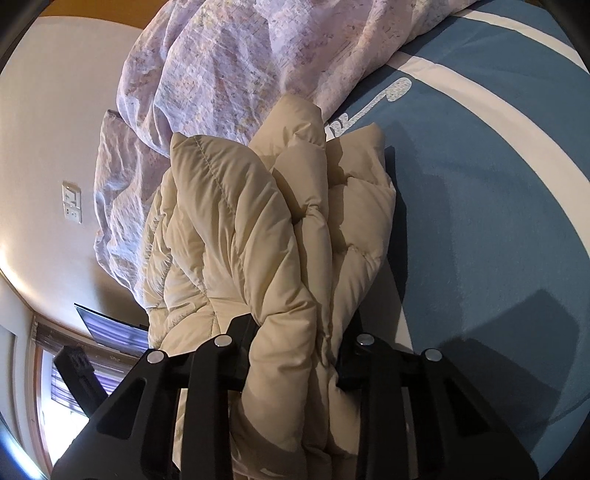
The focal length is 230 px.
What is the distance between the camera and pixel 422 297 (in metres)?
0.10

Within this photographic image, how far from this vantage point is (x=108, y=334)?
1.97 metres

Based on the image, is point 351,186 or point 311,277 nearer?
point 311,277

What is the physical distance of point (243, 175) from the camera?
0.284ft

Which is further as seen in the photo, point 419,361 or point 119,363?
point 119,363

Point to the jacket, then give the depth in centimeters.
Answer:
(266, 236), 8.1 centimeters

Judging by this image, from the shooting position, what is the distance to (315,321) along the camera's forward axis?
2.92 inches

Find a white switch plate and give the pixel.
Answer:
[72, 203]

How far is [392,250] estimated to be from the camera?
5.01 inches

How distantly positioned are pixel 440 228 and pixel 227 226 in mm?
107

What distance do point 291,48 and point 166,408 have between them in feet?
0.92

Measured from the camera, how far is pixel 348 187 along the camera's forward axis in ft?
0.35

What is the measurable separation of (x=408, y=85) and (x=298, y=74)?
0.12 metres

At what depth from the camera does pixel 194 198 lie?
0.09 m

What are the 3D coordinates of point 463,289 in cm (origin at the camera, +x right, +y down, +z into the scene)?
(8.1, 2.3, 8.5)

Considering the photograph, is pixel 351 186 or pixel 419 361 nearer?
pixel 419 361

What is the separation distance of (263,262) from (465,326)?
0.10 metres

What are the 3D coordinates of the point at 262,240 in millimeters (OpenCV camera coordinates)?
(-11, 0, 81)

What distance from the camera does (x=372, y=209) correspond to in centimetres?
10.3
